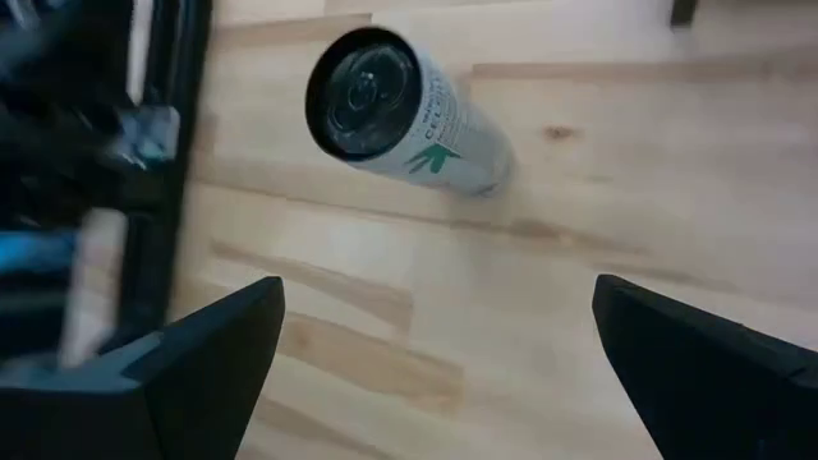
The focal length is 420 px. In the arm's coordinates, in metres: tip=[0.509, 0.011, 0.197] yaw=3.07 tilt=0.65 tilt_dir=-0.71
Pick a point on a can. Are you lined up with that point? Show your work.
Can: pixel (398, 115)
Spot straight below the gripper: (571, 258)
Offset right in the picture: about -0.037 m
Offset up in the picture: about 0.061 m
Picture right, in the arm's axes = (cos(yaw), sin(yaw)) = (cos(3.07), sin(3.07)) = (-0.997, 0.072)
Picture up, in the arm's axes = (-sin(yaw), cos(yaw)) = (-0.072, -0.997)
Move = offset right * picture right + offset up * picture up = -0.037 * (-0.997, 0.072) + 0.061 * (-0.072, -0.997) = (0.032, -0.063) m
Target = tip + move = (0.509, 0.011) + (0.032, -0.063) = (0.541, -0.052) m
Distance to move = sqrt(0.032^2 + (-0.063)^2) = 0.071 m
Lined up (within 0.02 m)? 0.071 >= 0.02, so no
